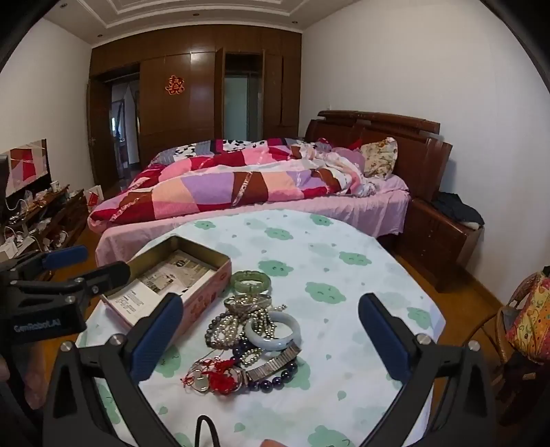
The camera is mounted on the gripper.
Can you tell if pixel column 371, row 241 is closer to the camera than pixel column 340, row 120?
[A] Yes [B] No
[A]
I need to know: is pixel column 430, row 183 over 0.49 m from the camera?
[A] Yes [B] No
[A]
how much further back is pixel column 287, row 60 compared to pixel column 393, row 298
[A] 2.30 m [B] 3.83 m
[A]
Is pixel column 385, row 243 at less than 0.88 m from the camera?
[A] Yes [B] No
[B]
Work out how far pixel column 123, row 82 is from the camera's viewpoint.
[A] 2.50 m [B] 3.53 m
[A]
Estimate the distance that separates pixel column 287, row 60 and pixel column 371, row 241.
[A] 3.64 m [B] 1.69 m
[A]
